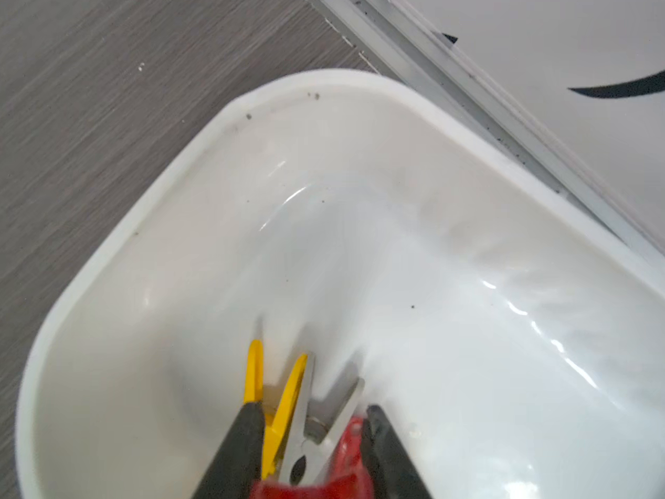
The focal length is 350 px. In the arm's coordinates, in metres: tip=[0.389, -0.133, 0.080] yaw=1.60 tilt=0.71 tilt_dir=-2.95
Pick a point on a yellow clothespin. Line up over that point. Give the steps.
Yellow clothespin: at (285, 409)
Where the gripper would land: (344, 378)
Gap right in the picture ≈ -0.022 m
Gap up in the picture ≈ -0.009 m
Picture right, in the arm's axes = (cos(yaw), sin(yaw)) = (cos(1.60), sin(1.60)) = (-0.029, 1.000)
Picture up, in the arm's axes = (-sin(yaw), cos(yaw)) = (-1.000, -0.029)
Move = gap right × picture right + gap up × picture up = -0.022 × (-0.029, 1.000) + (-0.009) × (-1.000, -0.029) = (0.010, -0.022) m
New position = tip + move = (0.389, -0.133) + (0.010, -0.022) = (0.399, -0.155) m
Length of the move = √(0.010² + (-0.022)²) = 0.024 m
Lined up before the move (within 0.02 m)? 0.024 ≥ 0.02, so no
